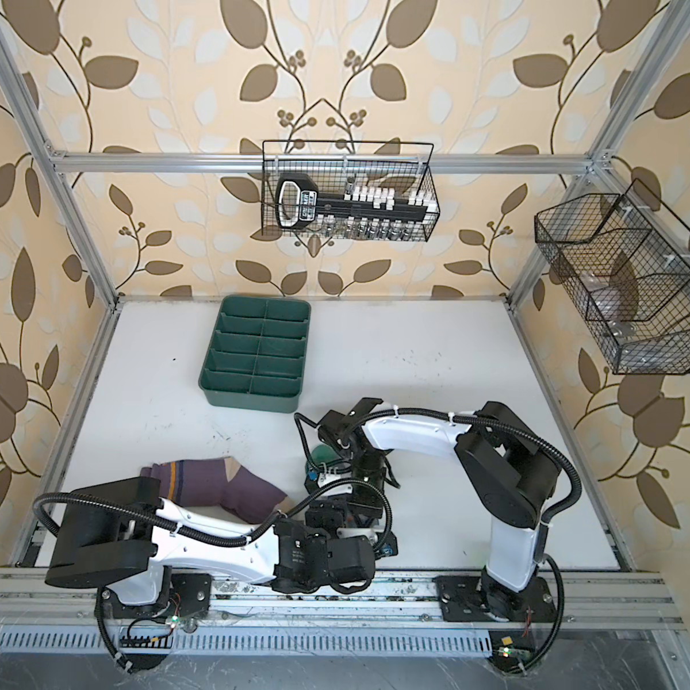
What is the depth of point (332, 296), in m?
1.27
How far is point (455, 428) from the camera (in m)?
0.54
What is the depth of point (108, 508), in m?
0.41
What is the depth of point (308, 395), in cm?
104.2
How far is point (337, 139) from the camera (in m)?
0.91
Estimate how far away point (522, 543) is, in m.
0.55
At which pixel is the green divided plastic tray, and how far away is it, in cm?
(252, 362), 101.2 cm
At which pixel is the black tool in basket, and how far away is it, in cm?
(301, 203), 84.7 cm
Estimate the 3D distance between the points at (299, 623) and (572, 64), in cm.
113.6
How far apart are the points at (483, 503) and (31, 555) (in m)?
0.82
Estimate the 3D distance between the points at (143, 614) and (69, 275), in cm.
78.4
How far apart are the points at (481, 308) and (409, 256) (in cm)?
26.4
